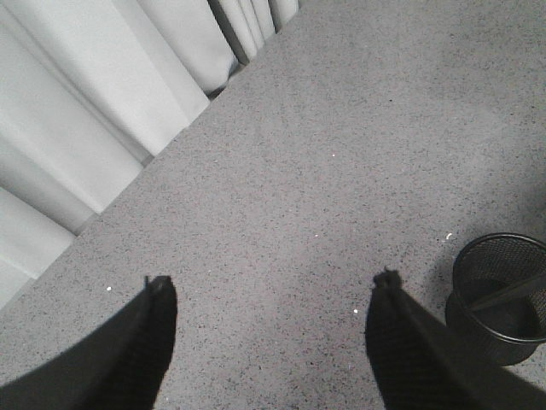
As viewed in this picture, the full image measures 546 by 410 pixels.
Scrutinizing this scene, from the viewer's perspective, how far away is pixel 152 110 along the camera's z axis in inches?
22.57

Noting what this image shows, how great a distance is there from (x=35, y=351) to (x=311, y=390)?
1.048 ft

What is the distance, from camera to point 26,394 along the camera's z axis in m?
0.062

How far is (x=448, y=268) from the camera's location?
0.443 m

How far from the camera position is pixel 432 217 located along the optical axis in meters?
0.478

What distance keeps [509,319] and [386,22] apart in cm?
48.2

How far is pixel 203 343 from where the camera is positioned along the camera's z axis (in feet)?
1.481

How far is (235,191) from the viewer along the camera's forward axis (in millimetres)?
555

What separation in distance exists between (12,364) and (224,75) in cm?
50.4

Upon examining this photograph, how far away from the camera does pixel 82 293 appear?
0.515 meters

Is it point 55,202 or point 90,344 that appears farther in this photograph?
point 55,202

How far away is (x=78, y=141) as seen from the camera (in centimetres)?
50.5

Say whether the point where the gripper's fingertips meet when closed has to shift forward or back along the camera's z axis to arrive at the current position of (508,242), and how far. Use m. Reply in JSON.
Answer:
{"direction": "forward", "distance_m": 0.242}

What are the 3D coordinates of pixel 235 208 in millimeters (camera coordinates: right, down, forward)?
(-48, 27, 540)

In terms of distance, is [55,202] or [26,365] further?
[55,202]

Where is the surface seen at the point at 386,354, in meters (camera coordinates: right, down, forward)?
(0.026, 0.039, 0.099)

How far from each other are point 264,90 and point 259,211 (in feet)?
0.710

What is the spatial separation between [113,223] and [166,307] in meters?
0.502

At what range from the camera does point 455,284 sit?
1.146ft

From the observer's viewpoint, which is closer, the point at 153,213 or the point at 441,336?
the point at 441,336

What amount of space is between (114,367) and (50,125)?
46.0cm

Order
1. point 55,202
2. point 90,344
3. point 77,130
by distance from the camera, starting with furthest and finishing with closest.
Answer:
point 55,202, point 77,130, point 90,344

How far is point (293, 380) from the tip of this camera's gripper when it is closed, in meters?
0.335

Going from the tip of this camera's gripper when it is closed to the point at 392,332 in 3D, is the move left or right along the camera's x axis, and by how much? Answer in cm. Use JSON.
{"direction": "right", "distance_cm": 2.7}

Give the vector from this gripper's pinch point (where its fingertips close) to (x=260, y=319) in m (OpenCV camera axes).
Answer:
(-0.013, 0.108, 0.336)

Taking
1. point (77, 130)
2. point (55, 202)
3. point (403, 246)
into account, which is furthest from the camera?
point (55, 202)

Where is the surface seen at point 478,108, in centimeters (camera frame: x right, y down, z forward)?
(26.5, -10.2, 55.0)
